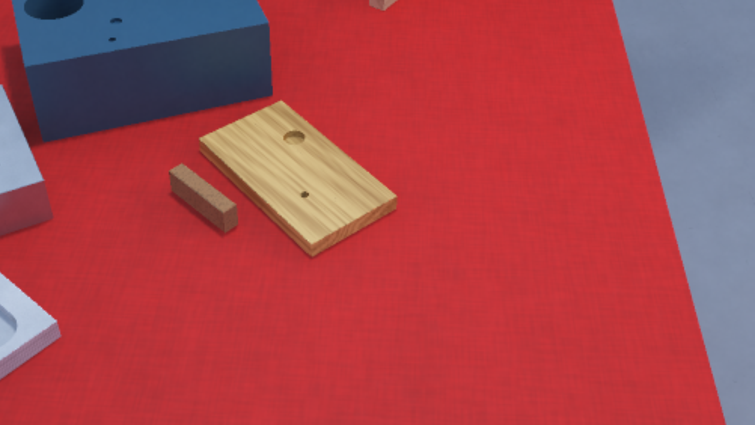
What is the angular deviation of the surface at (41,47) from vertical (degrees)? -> 90
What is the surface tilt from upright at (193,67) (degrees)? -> 0
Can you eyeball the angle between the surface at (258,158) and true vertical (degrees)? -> 90
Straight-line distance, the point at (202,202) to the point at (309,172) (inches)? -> 3
